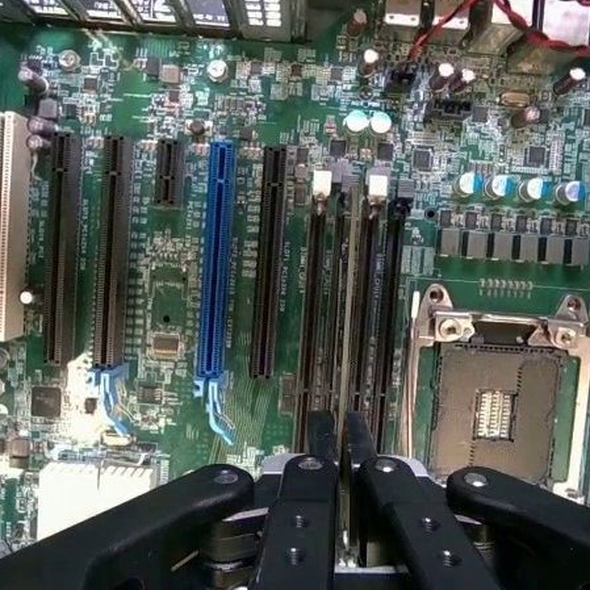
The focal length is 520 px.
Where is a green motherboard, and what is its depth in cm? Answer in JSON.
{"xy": [153, 329], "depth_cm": 20.7}
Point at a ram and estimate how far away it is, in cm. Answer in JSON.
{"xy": [344, 301], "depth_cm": 20.4}
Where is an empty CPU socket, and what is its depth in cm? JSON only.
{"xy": [493, 400], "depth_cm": 20.8}
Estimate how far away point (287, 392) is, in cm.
20.9
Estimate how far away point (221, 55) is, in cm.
20.1
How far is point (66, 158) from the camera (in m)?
0.192
